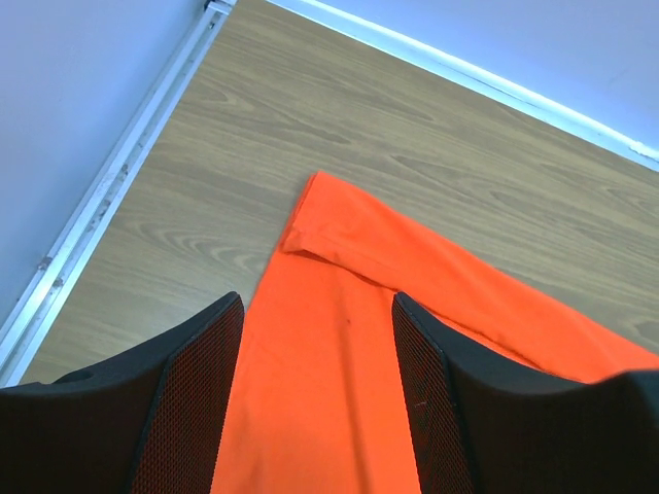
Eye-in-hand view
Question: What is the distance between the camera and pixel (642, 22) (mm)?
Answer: Roughly 434 mm from the viewpoint.

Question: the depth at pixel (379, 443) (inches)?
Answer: Approximately 13.4 in.

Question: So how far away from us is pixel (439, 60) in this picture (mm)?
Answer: About 515 mm from the camera.

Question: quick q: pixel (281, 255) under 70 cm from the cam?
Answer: Yes

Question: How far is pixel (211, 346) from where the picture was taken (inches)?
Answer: Approximately 4.5 in.

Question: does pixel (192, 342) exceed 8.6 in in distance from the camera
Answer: No

